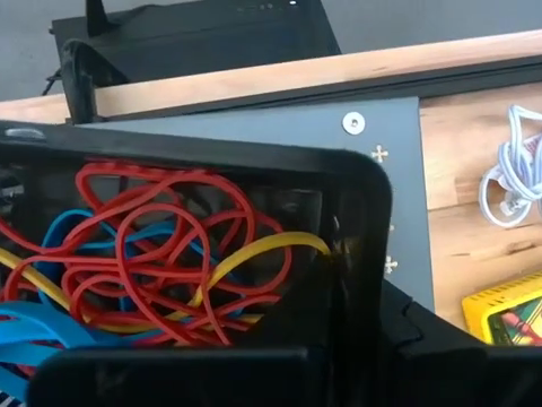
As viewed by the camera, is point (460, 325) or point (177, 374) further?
point (460, 325)

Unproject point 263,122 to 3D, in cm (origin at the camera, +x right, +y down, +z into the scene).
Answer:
(-0.3, -3.3, 15.2)

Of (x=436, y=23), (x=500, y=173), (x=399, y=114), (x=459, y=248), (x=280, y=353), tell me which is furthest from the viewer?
(x=436, y=23)

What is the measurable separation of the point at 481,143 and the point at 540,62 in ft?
0.258

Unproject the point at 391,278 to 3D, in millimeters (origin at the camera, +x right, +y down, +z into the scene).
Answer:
(52, 33, 155)

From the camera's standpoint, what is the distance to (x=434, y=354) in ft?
0.145

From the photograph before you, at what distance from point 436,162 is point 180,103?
22.1cm

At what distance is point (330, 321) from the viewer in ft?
0.225

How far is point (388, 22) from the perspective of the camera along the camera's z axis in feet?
3.246

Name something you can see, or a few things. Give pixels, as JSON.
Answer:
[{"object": "black mesh tray", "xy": [165, 215]}]

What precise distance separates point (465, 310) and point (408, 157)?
22.5 cm

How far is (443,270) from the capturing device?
0.313 meters

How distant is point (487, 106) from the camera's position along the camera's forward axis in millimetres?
307

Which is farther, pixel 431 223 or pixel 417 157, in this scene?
pixel 431 223

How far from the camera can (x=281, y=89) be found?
11.81 inches

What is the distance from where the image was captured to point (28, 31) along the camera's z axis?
0.991 metres

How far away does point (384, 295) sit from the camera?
75 millimetres

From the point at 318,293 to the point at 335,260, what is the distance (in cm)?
2.3
